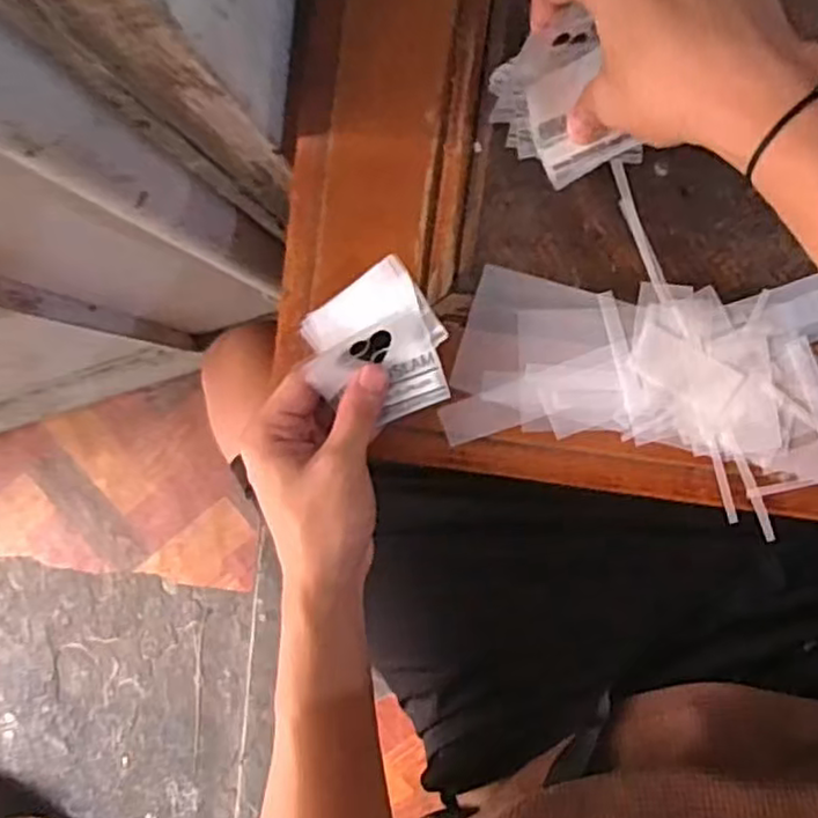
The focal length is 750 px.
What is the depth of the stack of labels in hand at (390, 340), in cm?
40.9
